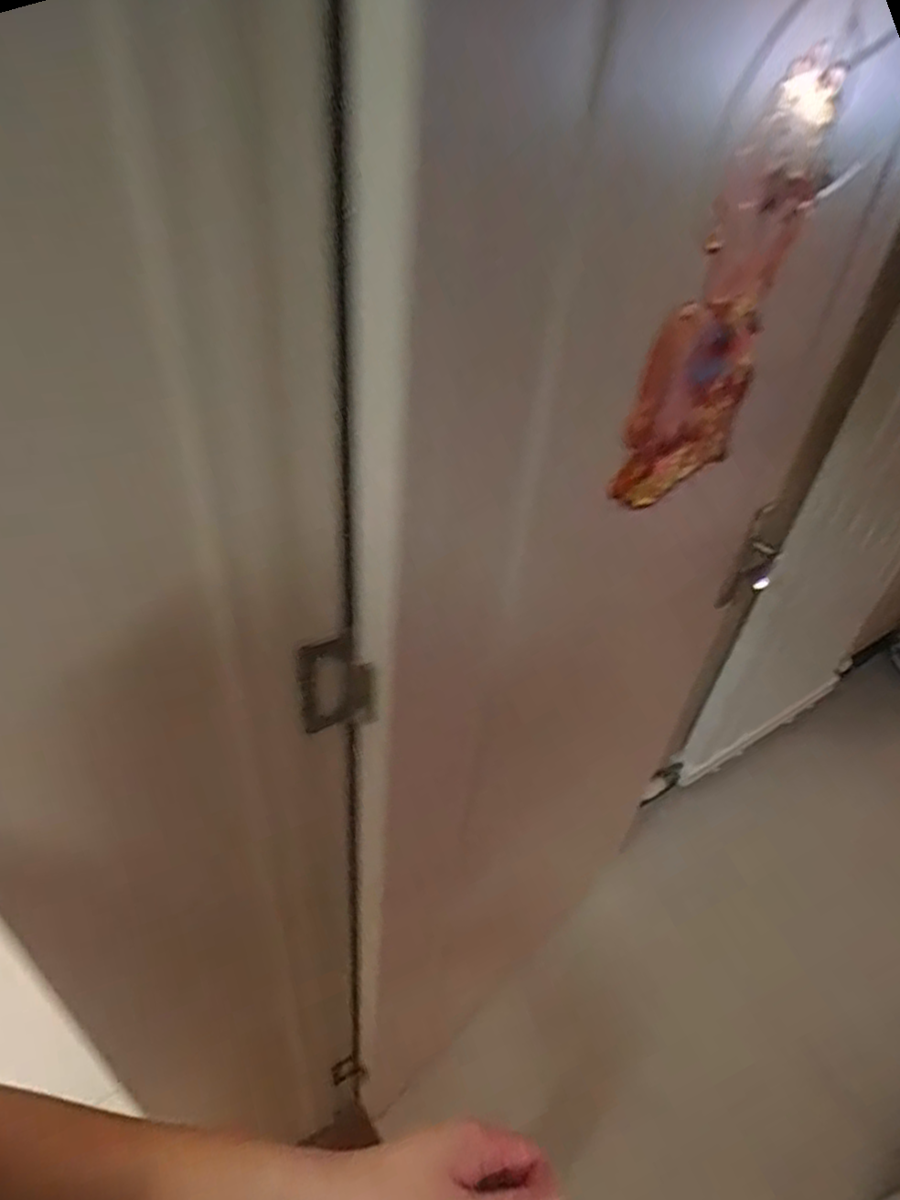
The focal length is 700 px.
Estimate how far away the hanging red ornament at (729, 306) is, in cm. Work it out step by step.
Endpoints: (840, 61), (635, 511)
Actual size ≈ 42.5 cm
Size in the image = √((840 − 635)² + (511 − 61)²) = 494 px
Depth = focal length × actual size / size in the image = 700 × 42.5 / 494 = 60.2 cm
